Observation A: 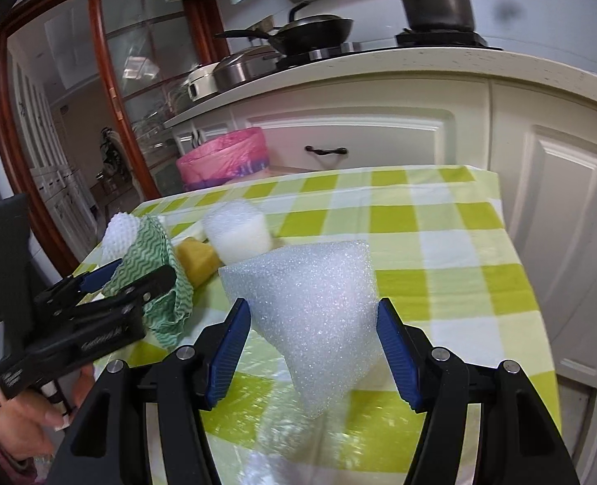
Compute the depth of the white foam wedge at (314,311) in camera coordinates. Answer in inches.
3.8 in from the camera.
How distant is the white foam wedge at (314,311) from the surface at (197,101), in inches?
58.6 in
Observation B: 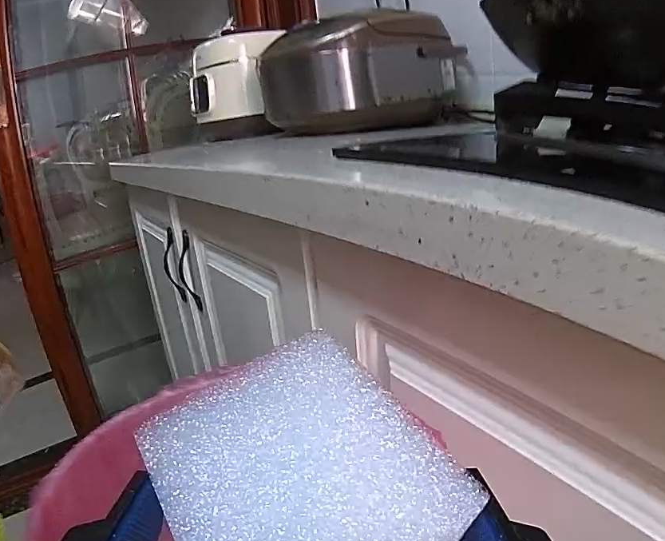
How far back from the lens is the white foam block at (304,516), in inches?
About 3.5 in.
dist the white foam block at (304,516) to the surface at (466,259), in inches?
Just about 6.5 in.
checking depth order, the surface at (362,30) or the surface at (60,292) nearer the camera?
The surface at (362,30) is nearer.
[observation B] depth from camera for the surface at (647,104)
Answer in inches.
13.2 in from the camera.
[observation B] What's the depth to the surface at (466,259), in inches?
9.0 in from the camera.
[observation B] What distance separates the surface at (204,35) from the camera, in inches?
Approximately 47.5 in.
